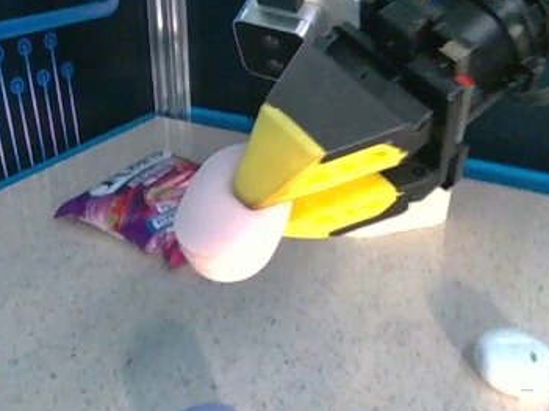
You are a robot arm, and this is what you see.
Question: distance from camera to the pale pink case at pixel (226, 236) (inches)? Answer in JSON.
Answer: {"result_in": 9.2}

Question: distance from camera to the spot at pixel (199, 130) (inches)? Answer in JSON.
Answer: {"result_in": 30.7}

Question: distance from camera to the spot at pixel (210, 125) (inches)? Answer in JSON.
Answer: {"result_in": 34.0}

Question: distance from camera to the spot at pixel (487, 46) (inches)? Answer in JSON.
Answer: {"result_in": 9.9}

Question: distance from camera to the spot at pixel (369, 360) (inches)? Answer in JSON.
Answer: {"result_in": 16.0}

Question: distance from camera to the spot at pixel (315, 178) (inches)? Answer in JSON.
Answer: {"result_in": 9.2}

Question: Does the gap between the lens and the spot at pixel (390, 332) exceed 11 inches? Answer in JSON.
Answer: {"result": true}

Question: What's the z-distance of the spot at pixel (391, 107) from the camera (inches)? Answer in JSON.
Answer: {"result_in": 9.0}

